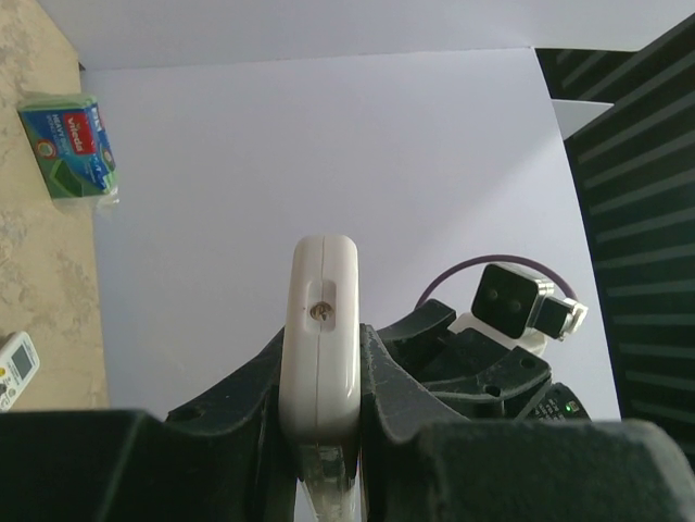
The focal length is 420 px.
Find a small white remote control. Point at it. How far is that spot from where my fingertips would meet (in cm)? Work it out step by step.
Where the fingertips would meet: pixel (331, 334), depth ≈ 14.8 cm
Small white remote control: pixel (17, 353), depth ≈ 41.9 cm
Forward = object depth − fingertip depth = 41.9 − 14.8 = 27.1 cm
Right of the fingertips ≈ -32.9 cm
Down from the fingertips ≈ 6.5 cm
Straight-line distance = √(forward² + right² + down²) = √(27.1² + (-32.9)² + 6.5²) = 43.1 cm
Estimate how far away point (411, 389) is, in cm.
9.0
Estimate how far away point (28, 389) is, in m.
0.47
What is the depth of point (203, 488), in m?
0.05
